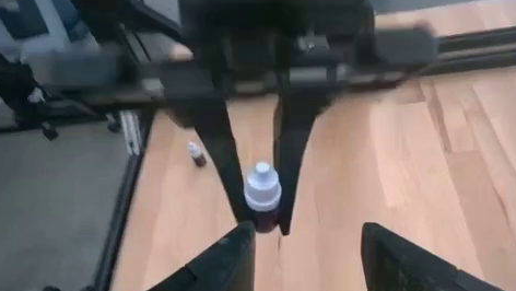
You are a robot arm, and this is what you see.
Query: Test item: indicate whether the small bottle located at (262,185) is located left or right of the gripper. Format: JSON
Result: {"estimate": "left"}
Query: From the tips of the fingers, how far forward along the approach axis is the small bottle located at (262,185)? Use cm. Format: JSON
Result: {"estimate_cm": 5.7}
